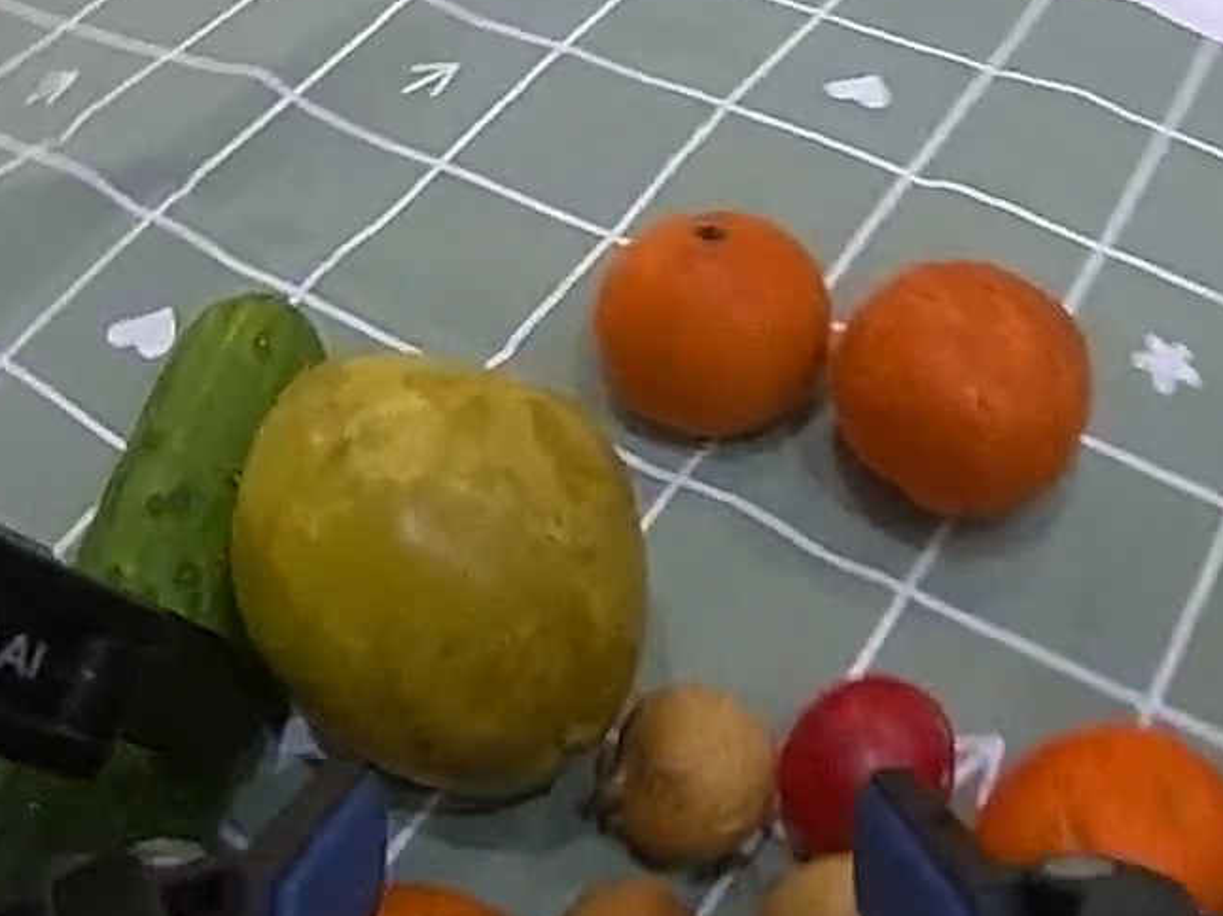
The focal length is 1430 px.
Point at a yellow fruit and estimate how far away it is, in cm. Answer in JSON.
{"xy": [436, 528], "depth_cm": 18.7}
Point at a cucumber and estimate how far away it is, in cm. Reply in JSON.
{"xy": [163, 521], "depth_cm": 21.7}
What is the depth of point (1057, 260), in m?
0.289
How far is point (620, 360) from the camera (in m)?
0.256
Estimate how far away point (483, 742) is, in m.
0.191
